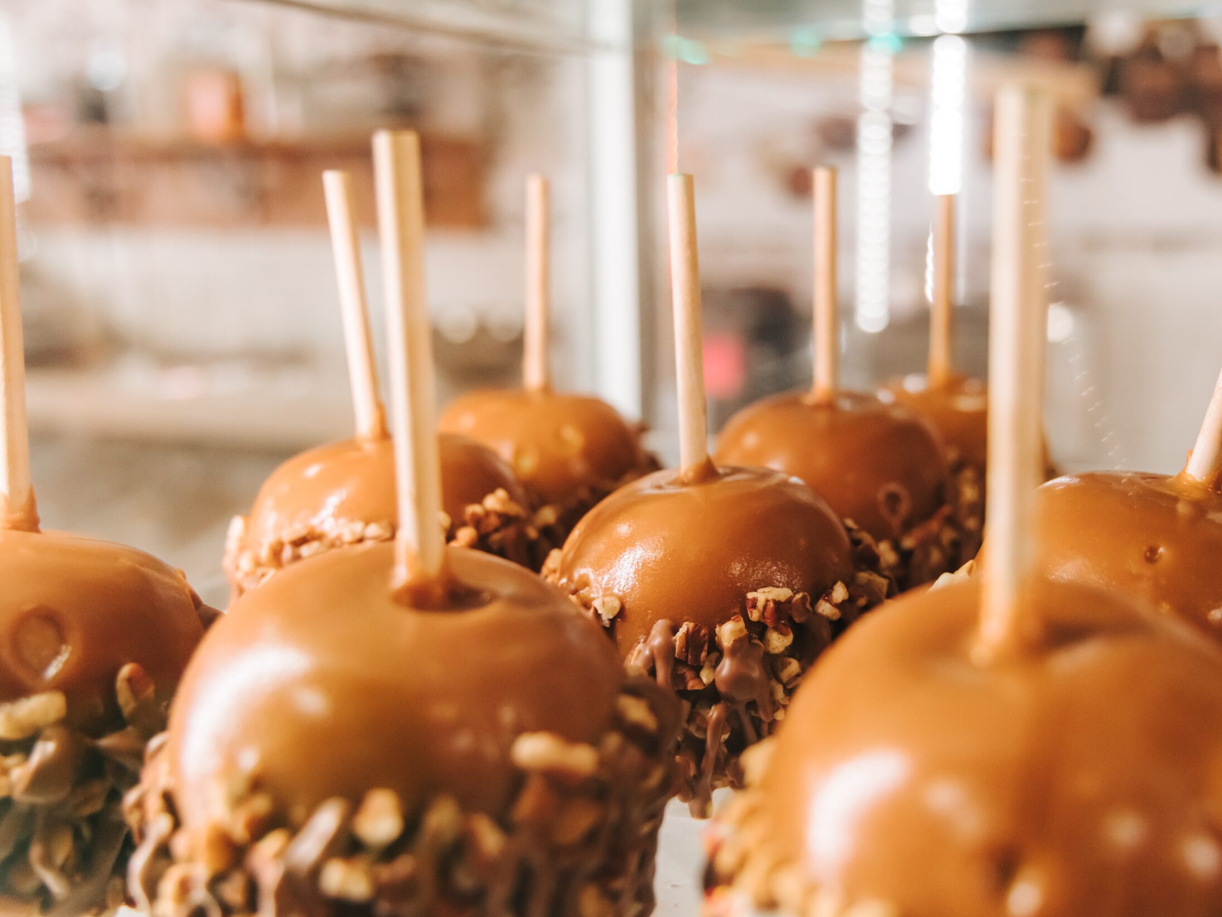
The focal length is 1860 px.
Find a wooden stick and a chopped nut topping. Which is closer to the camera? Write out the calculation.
Wooden stick: at (1013, 364), depth ≈ 30.3 cm
Chopped nut topping: at (554, 756), depth ≈ 33.5 cm
Depths: 30.3 < 33.5
Closer: wooden stick
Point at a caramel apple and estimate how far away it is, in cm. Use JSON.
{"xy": [717, 570], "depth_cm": 43.4}
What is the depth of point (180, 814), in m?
0.347
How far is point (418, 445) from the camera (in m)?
0.348
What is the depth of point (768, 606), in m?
0.430
